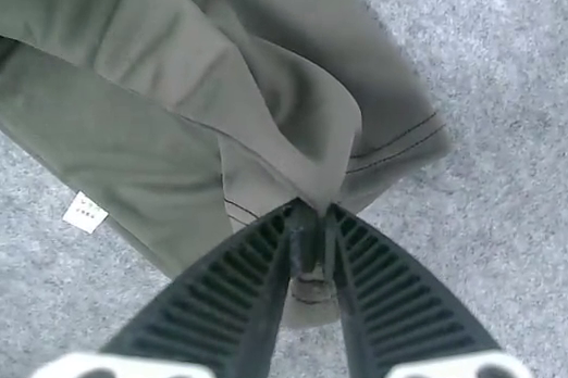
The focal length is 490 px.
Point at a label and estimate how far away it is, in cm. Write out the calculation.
Position in the image: (84, 211)
Opposite edges: (77, 228), (93, 202)
Apparent size = sqrt((93 - 77)**2 + (228 - 202)**2) = 31 px
Physical size ~ 1.5 cm
Distance from the camera = focal length * physical size / apparent size = 490 * 1.5 / 31 = 23.7 cm
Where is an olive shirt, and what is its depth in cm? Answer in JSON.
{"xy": [133, 68], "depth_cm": 19.1}
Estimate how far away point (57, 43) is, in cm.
18.4
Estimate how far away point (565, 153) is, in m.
0.264
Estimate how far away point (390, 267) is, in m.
0.104
